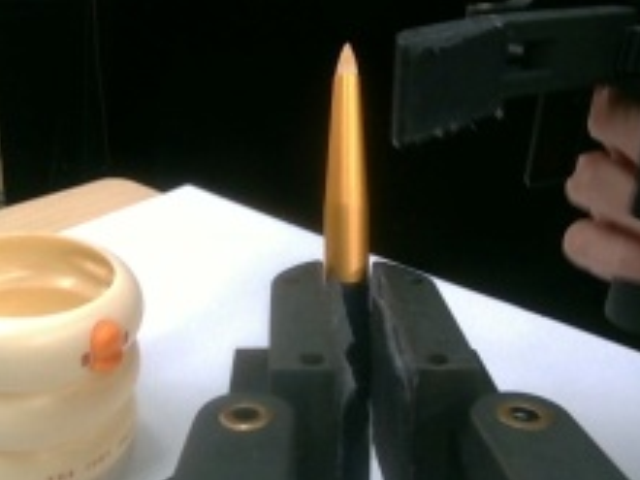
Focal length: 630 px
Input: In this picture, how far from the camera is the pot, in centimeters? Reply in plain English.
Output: 23.6cm.
